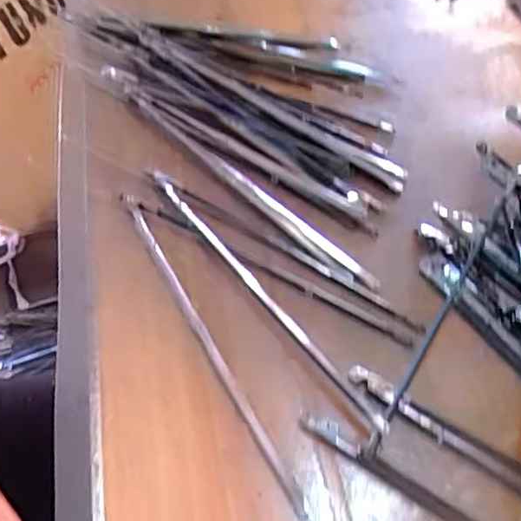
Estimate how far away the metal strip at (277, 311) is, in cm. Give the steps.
Opposite edges: (157, 173), (382, 434)
Actual size ≈ 16.0 cm
Size in pixels = √((382 − 157)² + (434 − 173)²) = 345 px
Focal length ≈ 580 px
Depth = focal length × actual size / size in pixels = 580 × 16.0 / 345 = 26.9 cm
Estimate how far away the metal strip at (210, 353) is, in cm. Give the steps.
Opposite edges: (126, 198), (306, 518)
Actual size ≈ 16.2 cm
Size in pixels = √((306 − 126)² + (518 − 198)²) = 367 px
Depth = focal length × actual size / size in pixels = 580 × 16.2 / 367 = 25.6 cm
